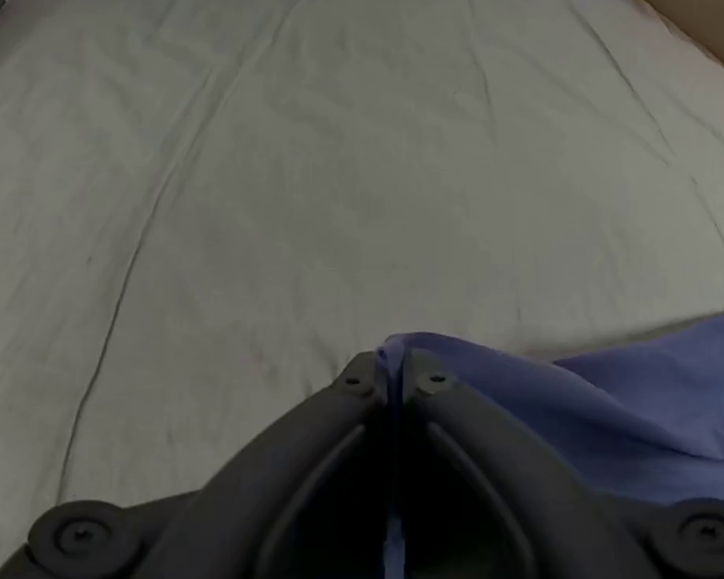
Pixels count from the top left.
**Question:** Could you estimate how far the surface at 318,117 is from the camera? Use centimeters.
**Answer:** approx. 39.9 centimeters

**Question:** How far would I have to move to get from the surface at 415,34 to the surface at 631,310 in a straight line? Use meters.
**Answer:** approx. 0.442 meters

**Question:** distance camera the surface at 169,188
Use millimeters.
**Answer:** approx. 339 millimeters

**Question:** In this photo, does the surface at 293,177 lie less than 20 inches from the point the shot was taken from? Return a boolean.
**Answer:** true

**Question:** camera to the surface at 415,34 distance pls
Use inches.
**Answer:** approx. 20.4 inches

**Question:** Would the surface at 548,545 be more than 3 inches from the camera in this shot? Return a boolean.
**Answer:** false

